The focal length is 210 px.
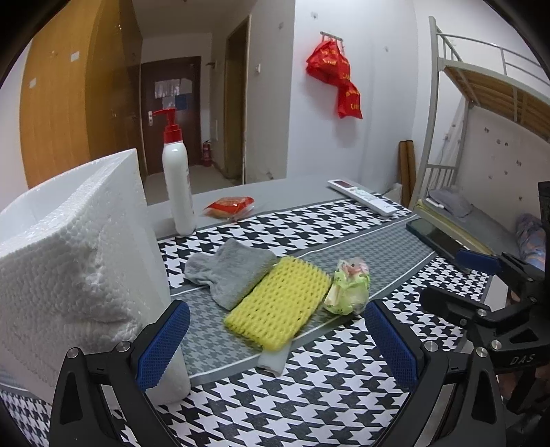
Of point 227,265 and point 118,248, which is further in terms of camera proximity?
point 227,265

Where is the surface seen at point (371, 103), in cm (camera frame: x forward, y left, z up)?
(136.8, -79.3, 113.2)

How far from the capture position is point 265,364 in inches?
6.09

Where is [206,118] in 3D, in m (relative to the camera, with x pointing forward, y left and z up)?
(3.103, 1.212, 2.087)

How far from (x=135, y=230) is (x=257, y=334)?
125 millimetres

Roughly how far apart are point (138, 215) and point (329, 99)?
1513 mm

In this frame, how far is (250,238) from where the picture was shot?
1.051ft

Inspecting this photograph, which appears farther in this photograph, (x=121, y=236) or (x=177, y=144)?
(x=177, y=144)

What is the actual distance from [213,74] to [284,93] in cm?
230.7

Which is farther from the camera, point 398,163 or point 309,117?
point 398,163

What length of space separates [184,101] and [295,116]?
272.6 centimetres

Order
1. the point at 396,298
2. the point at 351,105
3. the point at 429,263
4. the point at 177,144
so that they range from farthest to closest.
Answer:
1. the point at 351,105
2. the point at 429,263
3. the point at 177,144
4. the point at 396,298

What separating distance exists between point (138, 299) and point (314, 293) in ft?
0.532

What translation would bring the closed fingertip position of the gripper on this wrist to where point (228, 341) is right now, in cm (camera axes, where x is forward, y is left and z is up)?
(4.9, 4.5, -6.1)

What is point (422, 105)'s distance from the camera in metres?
1.520

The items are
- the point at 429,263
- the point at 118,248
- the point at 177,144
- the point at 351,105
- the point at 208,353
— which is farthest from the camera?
the point at 351,105

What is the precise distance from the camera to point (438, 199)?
118.0 cm

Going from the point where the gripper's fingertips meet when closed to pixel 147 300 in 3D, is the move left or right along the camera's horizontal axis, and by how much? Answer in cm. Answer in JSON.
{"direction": "left", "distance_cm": 7.8}

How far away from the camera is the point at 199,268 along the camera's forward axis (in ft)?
0.791

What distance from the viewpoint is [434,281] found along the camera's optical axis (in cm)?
24.5

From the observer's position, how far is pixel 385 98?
1391 millimetres

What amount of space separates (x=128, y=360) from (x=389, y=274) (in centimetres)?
29.4

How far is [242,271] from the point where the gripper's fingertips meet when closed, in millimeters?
106

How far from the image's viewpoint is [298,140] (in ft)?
4.268

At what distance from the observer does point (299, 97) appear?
3.718ft

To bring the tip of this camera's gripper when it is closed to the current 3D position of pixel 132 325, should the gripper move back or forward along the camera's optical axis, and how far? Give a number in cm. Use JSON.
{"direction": "back", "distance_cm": 5.6}

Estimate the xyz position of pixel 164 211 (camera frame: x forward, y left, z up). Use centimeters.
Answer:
(38.8, 22.8, 5.6)
